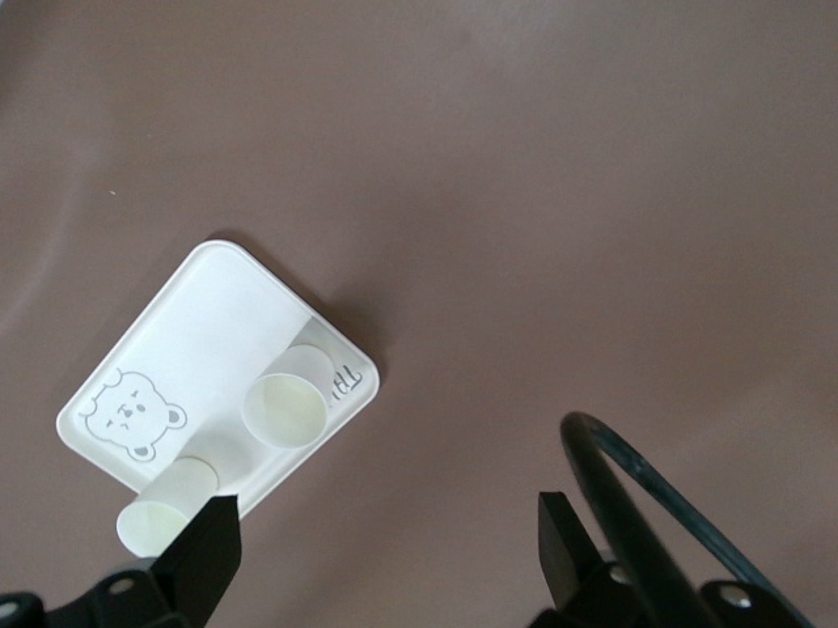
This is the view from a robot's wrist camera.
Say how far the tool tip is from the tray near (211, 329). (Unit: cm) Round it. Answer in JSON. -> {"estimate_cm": 39}
